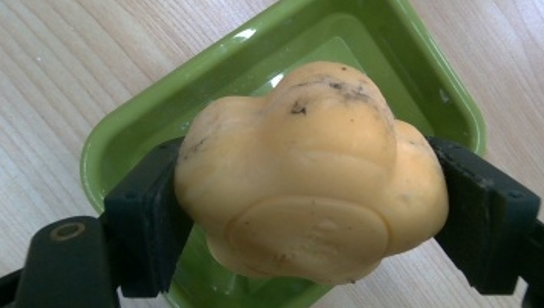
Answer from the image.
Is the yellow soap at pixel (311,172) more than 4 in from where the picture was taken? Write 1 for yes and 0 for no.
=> 0
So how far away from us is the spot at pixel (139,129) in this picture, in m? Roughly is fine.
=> 0.12 m
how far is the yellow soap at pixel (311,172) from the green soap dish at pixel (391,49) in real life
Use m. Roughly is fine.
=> 0.10 m
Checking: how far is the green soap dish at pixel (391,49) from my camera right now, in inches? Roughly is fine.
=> 5 in
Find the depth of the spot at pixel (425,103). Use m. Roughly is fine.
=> 0.14 m
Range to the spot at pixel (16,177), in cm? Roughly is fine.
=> 14 cm
